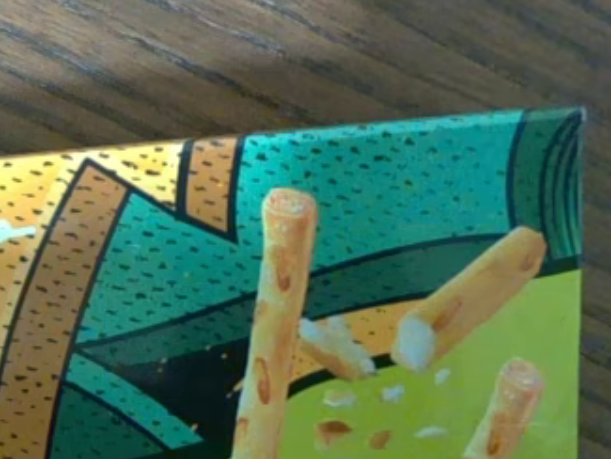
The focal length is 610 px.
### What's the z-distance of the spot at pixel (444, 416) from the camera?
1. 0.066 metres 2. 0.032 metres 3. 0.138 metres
1

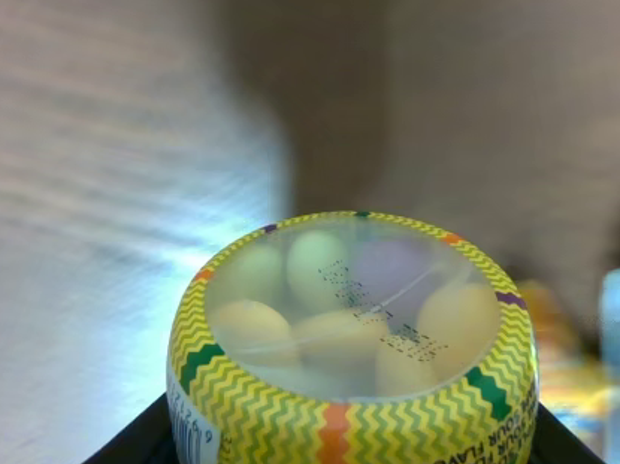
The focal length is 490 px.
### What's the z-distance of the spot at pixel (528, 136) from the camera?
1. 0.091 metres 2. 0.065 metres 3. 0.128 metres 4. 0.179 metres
4

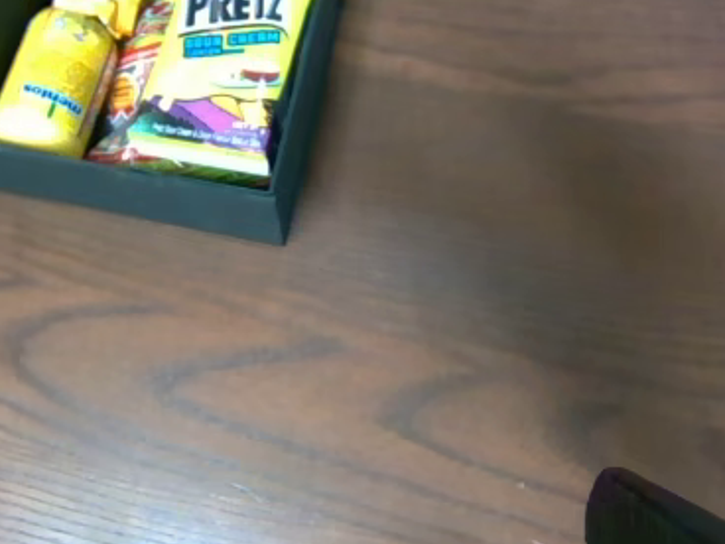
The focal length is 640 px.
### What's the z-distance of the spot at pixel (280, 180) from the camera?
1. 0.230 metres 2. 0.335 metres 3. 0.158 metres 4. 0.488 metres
2

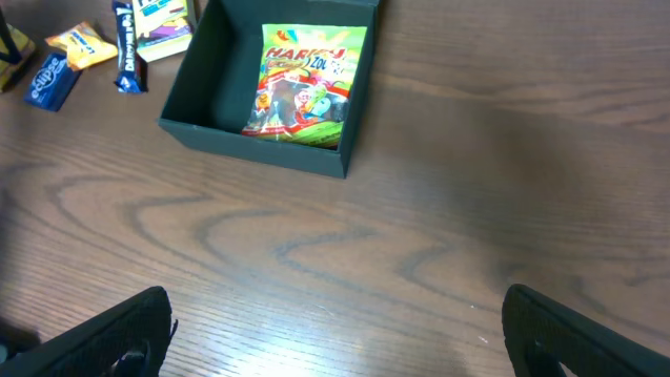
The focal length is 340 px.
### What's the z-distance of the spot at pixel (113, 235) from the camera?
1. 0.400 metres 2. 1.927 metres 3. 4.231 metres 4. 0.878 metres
1

